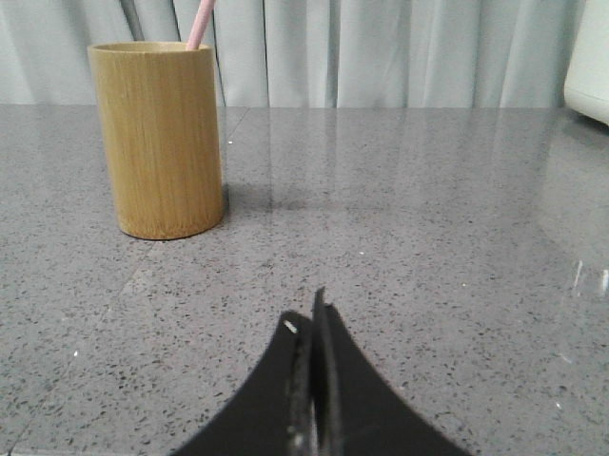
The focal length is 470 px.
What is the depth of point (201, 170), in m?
0.34
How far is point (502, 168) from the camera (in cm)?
48.3
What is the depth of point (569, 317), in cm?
25.9
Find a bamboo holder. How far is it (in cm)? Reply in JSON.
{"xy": [163, 138], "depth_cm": 31.2}
